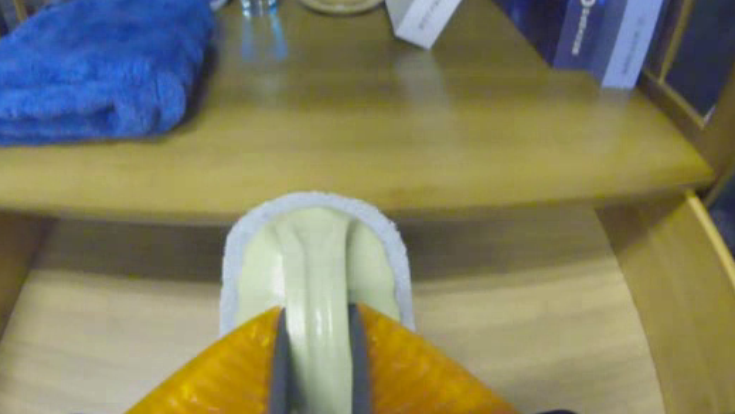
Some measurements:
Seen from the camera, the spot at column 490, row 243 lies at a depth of 37.2 centimeters.
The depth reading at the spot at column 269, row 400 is 9.4 centimeters.
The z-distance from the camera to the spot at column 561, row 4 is 31.1 centimeters.
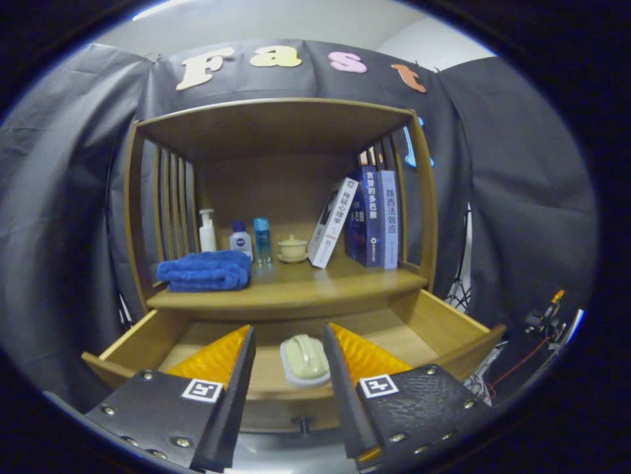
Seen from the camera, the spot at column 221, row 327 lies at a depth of 42.1 centimeters.
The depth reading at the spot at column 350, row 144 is 58.6 centimeters.
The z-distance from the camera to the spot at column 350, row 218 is 62.2 centimeters.
